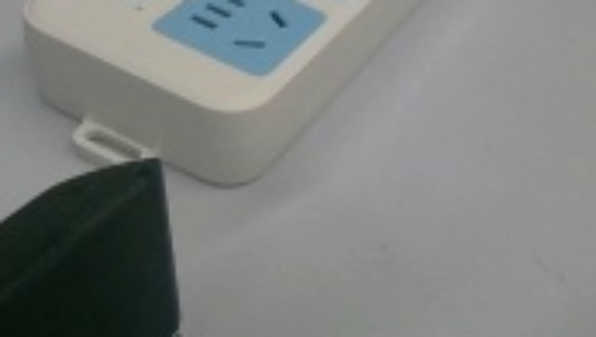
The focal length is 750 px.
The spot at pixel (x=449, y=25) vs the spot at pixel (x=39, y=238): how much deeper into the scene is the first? ~19.0 cm
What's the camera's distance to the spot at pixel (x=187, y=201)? ~20.3 cm
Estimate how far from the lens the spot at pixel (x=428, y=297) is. ~18.6 cm
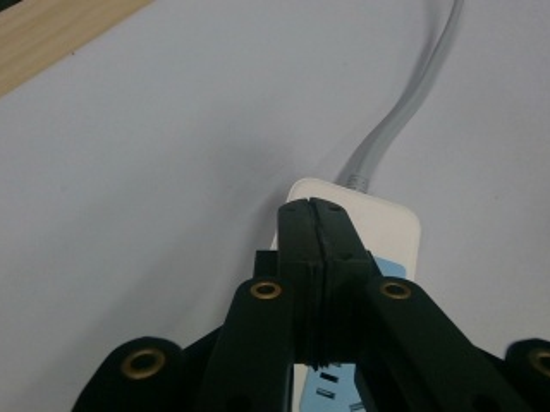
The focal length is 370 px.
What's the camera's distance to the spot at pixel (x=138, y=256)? ~20.1 cm
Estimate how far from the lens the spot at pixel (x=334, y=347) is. ~8.0 cm
